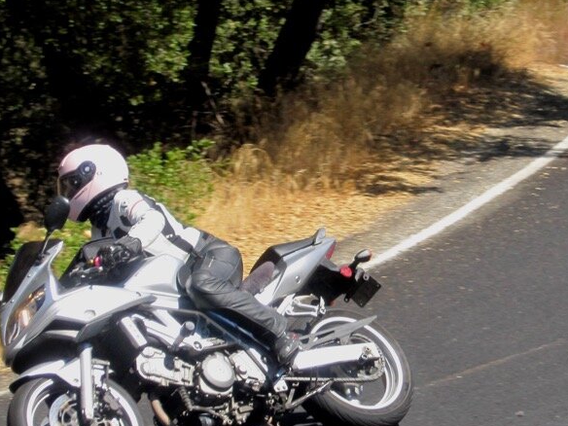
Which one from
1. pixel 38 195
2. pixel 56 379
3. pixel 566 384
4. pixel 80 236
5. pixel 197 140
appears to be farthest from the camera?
pixel 38 195

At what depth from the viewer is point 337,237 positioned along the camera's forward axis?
12635mm

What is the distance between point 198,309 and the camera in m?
7.61

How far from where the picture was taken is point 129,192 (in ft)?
24.9

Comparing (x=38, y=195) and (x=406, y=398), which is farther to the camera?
(x=38, y=195)

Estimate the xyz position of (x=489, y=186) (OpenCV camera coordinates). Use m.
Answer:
(2.03, -0.27, 14.35)

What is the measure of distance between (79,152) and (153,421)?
1638 mm

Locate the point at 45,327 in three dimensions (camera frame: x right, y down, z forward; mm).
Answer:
(-1137, 547, 7086)

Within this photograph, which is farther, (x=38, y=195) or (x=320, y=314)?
(x=38, y=195)

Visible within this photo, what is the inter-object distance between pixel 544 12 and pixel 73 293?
16041mm

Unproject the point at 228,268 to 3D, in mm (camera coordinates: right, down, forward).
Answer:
(-289, 291, 7638)

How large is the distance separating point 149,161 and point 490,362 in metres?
5.42

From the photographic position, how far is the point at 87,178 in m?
7.54

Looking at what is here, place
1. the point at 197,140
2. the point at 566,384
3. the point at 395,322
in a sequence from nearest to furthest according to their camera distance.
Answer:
1. the point at 566,384
2. the point at 395,322
3. the point at 197,140

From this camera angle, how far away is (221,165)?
1470 centimetres

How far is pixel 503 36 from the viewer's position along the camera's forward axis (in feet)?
66.7

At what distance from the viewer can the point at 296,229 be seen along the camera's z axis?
42.3 feet

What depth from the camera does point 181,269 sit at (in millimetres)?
7634

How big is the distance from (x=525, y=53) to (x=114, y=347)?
14.0 meters

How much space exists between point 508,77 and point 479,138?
3.18 metres

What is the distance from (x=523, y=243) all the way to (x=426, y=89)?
20.6 feet

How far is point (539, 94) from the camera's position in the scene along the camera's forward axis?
1885 centimetres

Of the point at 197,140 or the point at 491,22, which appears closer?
the point at 197,140
